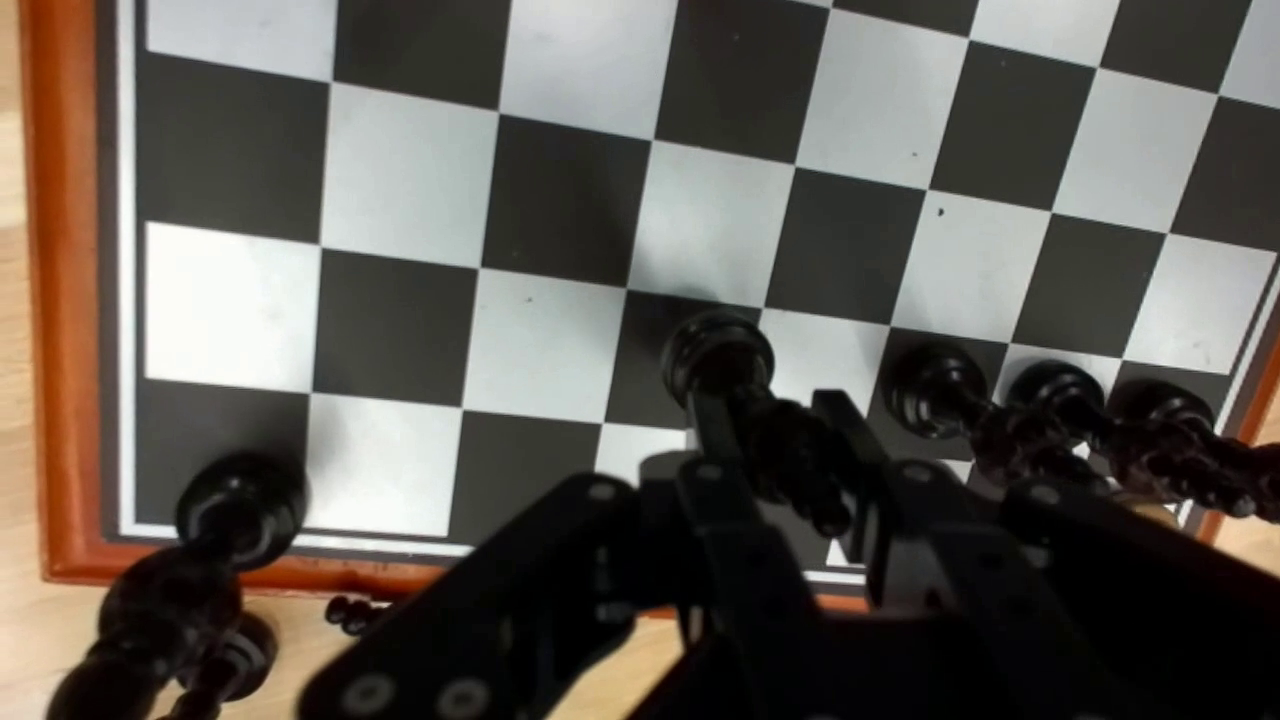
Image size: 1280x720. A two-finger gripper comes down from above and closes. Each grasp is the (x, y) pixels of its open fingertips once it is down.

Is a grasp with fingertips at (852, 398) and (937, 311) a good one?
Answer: No

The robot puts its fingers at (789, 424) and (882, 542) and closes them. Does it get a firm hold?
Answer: No

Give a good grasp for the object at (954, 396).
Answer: [[916, 462], [1019, 361]]

